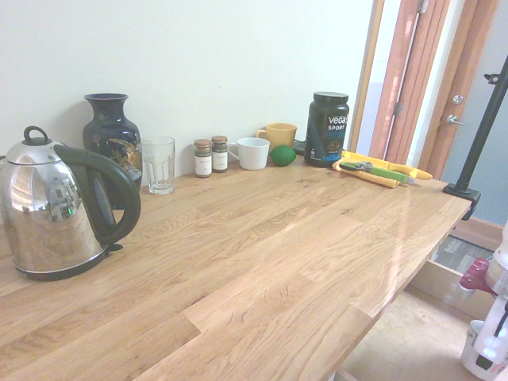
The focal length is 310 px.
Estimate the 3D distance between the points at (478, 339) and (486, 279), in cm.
9.7
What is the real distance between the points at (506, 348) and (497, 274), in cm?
10.4
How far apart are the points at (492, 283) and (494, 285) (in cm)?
0.5
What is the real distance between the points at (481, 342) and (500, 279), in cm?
9.8
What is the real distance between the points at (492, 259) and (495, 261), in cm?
1.2
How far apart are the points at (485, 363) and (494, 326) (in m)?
0.165
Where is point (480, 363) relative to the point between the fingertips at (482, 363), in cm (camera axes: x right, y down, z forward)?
-0.9, -0.5, -0.6
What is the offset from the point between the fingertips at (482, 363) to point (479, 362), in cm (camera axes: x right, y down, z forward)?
-1.0, -0.5, -0.4
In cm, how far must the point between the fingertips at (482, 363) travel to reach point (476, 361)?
1.3
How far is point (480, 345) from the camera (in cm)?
45.7
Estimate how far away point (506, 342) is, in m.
0.433
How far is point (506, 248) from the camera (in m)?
0.463
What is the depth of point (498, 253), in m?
0.481
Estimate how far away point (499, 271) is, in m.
0.470
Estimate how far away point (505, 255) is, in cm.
46.4
